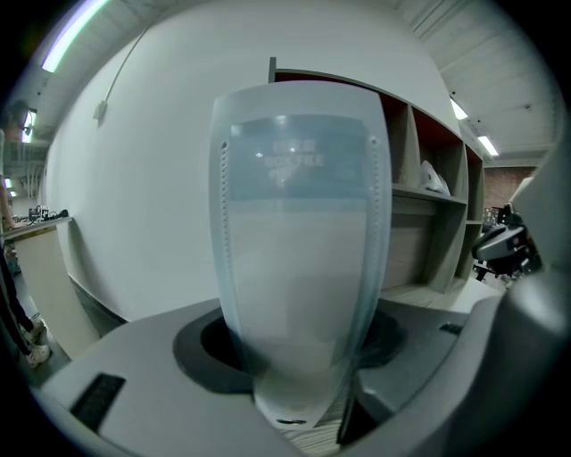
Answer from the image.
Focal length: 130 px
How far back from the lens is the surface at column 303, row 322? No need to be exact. Looks like 6 centimeters.
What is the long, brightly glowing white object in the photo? It is a ceiling light.
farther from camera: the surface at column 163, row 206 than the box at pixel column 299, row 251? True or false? True.
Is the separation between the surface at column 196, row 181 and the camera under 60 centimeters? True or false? True.
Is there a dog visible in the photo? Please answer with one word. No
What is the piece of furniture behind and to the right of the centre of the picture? A shelving unit with open compartments
